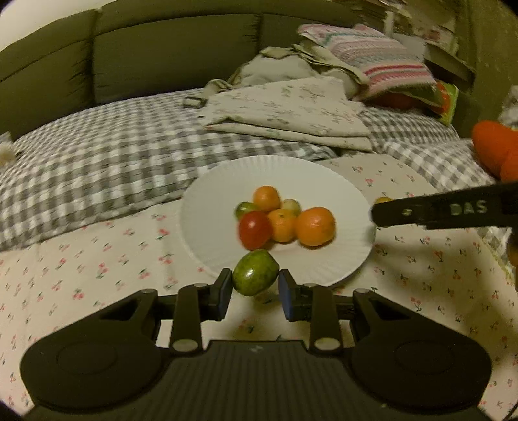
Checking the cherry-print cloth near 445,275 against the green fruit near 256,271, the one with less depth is the green fruit.
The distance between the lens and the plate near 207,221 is 10 inches.
